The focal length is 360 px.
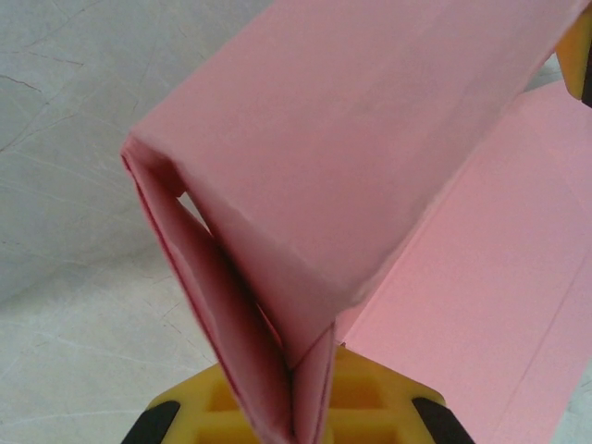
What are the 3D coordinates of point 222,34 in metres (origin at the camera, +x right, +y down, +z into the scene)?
(-0.027, -0.076, 0.145)

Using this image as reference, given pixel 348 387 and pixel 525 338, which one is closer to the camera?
pixel 348 387

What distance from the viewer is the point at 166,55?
139mm

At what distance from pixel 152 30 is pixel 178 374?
13.3 cm

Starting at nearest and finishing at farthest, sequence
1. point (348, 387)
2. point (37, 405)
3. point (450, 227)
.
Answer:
point (348, 387) < point (37, 405) < point (450, 227)

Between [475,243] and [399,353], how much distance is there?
0.195 feet

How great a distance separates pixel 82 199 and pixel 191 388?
9.4cm

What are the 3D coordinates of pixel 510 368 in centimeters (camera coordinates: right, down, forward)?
(10.2, 6.8, 16.7)

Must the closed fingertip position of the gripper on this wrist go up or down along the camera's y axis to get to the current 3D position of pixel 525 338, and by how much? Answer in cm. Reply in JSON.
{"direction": "down", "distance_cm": 1.9}

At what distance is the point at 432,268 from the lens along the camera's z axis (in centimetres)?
15.4

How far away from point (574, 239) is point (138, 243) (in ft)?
0.660

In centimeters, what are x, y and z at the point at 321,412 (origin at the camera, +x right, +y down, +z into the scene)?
(0.5, 3.1, 5.9)

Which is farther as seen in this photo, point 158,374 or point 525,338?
point 525,338

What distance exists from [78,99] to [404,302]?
0.148 m

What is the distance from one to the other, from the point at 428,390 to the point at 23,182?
140 millimetres

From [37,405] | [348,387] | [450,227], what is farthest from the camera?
[450,227]

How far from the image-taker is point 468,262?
15.9 cm

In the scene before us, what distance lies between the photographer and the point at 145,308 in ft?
0.452

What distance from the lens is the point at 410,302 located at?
15.1 cm

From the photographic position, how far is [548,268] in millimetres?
171

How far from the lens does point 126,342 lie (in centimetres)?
13.6

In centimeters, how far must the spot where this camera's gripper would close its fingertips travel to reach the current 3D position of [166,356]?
7.0

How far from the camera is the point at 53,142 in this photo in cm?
12.8

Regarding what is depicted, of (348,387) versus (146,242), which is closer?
(348,387)

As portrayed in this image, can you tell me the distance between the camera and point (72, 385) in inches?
5.15

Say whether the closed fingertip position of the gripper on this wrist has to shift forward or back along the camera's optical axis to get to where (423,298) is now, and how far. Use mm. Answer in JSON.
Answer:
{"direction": "forward", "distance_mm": 60}

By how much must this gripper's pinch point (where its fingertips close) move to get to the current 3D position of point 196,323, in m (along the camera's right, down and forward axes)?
(-0.038, 0.004, 0.049)
